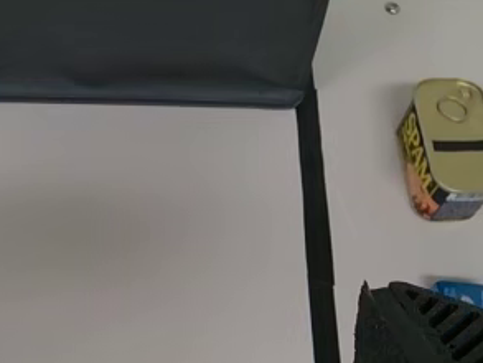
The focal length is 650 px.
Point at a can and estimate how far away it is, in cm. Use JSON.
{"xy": [449, 139], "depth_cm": 47.4}
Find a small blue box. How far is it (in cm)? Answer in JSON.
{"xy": [482, 291], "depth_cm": 45.2}
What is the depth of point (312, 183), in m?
0.51
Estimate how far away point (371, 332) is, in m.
0.11
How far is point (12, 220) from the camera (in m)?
0.49
